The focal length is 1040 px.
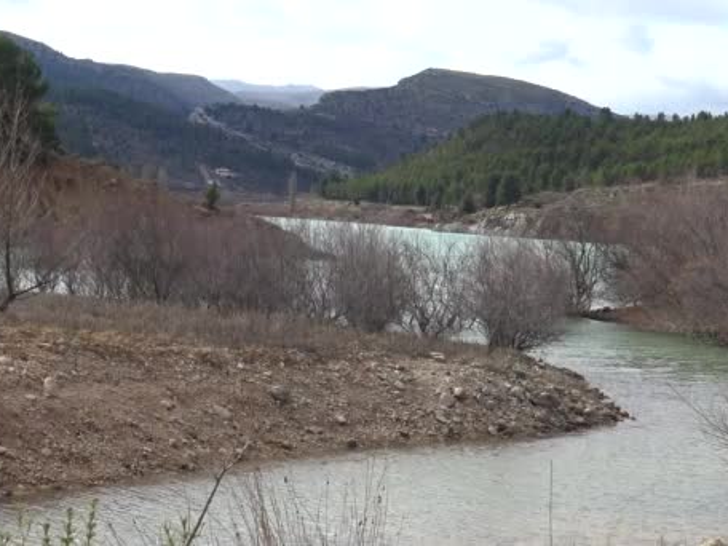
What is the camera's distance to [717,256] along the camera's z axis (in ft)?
154

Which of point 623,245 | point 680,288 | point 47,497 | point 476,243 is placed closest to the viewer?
point 47,497

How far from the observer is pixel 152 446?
54.5 ft

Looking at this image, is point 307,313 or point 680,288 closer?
point 307,313

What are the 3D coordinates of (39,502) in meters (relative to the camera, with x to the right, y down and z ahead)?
(-4.27, 3.01, 13.79)

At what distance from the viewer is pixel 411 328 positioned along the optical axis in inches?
1228

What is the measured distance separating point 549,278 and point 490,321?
15.6 feet

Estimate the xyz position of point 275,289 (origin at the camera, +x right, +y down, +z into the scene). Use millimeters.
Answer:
(-2572, 487, 30344)

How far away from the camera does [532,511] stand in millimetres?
15434

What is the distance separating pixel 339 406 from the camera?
20453mm

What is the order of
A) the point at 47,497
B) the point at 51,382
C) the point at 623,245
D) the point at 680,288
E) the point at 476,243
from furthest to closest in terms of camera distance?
the point at 623,245, the point at 680,288, the point at 476,243, the point at 51,382, the point at 47,497

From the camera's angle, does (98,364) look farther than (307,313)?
No

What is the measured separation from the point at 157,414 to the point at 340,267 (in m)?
13.5

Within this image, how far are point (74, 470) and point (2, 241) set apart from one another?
11610mm

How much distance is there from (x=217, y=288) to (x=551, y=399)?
37.8 feet

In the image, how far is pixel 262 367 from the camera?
21.3m

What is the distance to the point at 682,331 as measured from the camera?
46.0m

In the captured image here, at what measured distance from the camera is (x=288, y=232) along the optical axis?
33811mm

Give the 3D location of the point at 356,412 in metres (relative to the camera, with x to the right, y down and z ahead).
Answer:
(-0.14, 2.74, 20.45)

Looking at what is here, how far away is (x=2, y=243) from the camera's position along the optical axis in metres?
25.5

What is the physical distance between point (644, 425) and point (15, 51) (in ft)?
154

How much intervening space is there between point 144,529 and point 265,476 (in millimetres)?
3502
